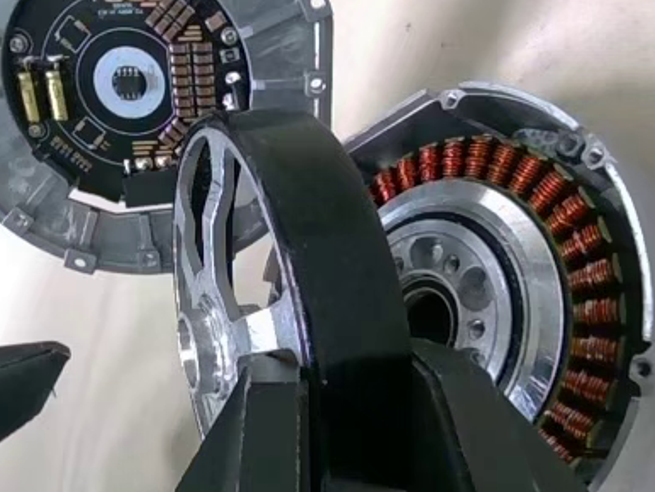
Prompt: From where this photo was taken, how far away is point x=455, y=17?
Response: roughly 19 centimetres

Prompt: What's the z-distance of point x=348, y=369 from the camera?
Response: roughly 8 centimetres

Prompt: Find the difference in distance from the camera, point x=78, y=301 versus point x=307, y=270.
Response: roughly 25 centimetres

Prompt: What's the depth to point x=413, y=158?
Response: roughly 15 centimetres

Prompt: From this vantage point, how far off is point x=593, y=106?
Response: roughly 15 centimetres

Prompt: What's the distance to point x=50, y=148 from the camera position?
Response: roughly 14 centimetres

